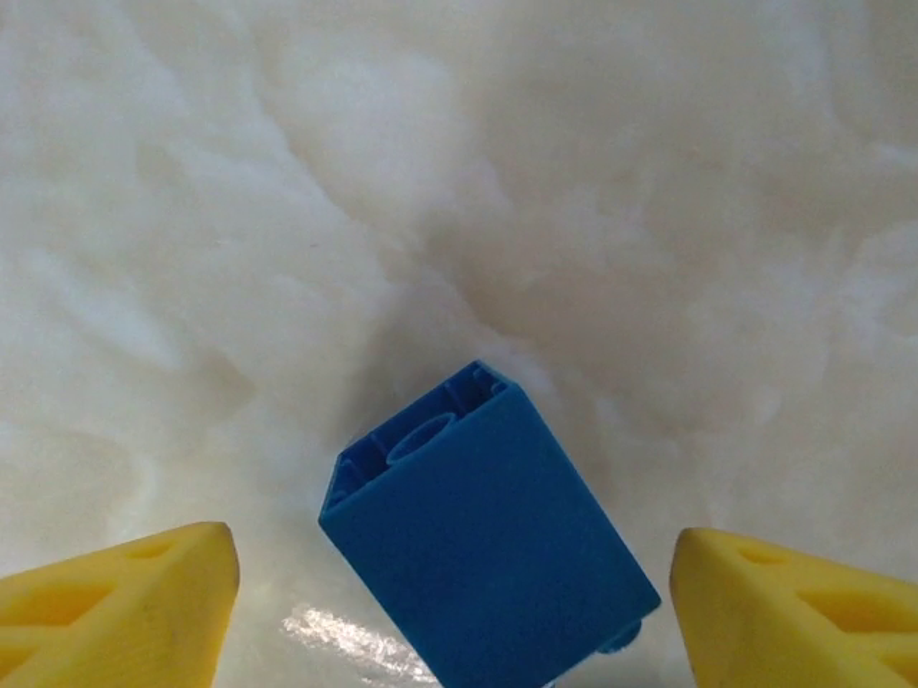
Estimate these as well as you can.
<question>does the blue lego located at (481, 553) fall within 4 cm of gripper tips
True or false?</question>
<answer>True.</answer>
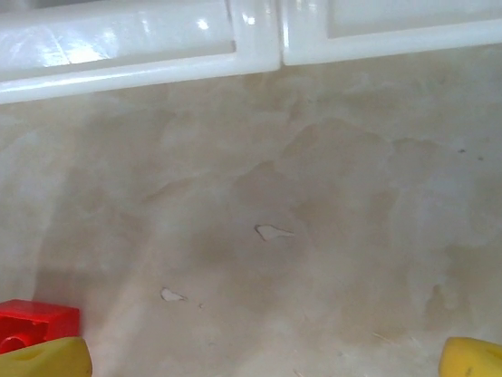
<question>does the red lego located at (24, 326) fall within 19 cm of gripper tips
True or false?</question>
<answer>True.</answer>
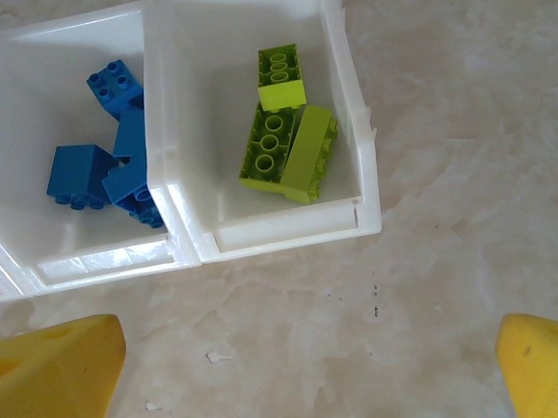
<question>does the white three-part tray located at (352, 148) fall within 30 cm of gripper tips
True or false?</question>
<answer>True.</answer>
